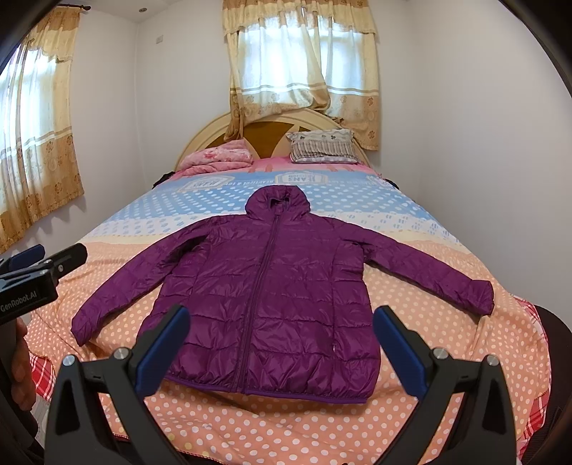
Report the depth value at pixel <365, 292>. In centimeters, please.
37.3 cm

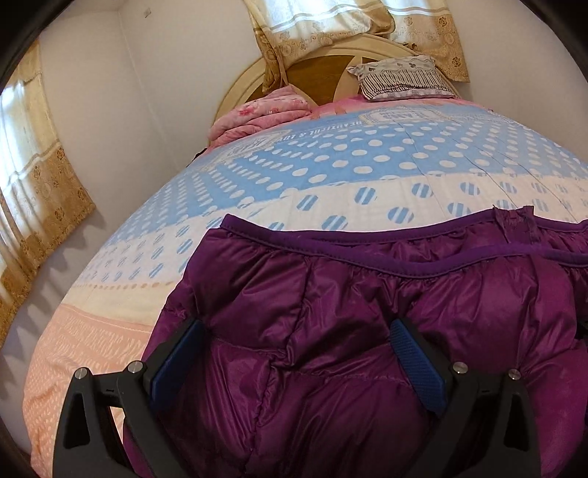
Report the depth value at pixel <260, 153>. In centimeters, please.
59.4 cm

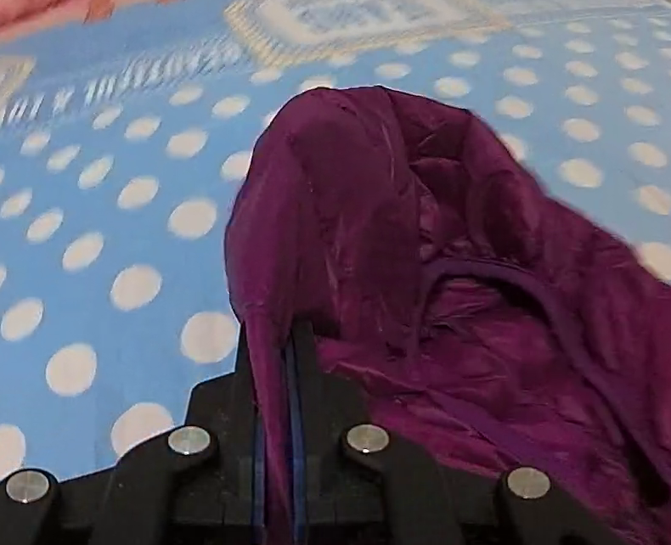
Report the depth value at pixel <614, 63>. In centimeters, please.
43.2 cm

